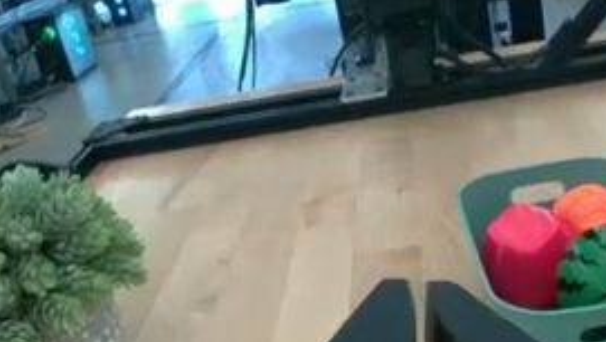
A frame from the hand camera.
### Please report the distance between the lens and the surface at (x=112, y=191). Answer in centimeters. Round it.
Close to 74 centimeters.

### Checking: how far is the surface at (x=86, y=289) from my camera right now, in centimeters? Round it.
The depth is 39 centimeters.

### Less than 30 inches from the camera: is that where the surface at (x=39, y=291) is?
yes

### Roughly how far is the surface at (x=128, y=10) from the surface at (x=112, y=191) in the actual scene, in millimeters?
About 4468 millimeters, straight-line.

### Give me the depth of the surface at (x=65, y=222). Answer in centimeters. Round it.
Roughly 39 centimeters.

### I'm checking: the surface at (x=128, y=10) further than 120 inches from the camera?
yes

